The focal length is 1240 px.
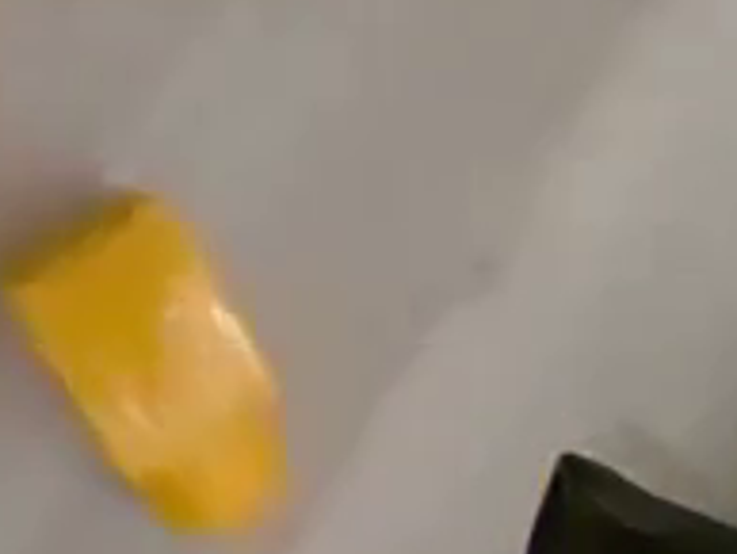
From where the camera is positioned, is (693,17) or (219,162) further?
(693,17)

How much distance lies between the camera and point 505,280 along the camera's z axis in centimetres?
26.8

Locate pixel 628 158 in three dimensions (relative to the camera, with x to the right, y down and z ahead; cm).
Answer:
(5.1, -2.4, 27.7)

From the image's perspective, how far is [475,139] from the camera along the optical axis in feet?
0.857

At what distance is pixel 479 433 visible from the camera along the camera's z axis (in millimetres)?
270

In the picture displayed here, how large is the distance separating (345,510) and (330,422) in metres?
0.019

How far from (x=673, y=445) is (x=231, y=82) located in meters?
0.128

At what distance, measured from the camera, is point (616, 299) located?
0.281 meters

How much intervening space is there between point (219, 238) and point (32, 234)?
0.037m

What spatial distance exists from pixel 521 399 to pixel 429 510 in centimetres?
3.0

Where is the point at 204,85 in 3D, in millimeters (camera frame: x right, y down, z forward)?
(-31, -36, 235)

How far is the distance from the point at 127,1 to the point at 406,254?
7.5 centimetres

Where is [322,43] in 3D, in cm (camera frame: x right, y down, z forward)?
(-1.0, -4.5, 24.4)

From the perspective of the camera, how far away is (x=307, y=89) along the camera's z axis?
0.800 feet

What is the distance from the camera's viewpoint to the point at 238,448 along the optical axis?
21.6 cm

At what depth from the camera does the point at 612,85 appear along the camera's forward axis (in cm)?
27.4

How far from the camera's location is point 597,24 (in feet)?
0.888

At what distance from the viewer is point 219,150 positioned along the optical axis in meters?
0.237

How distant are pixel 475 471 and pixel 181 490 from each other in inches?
3.05
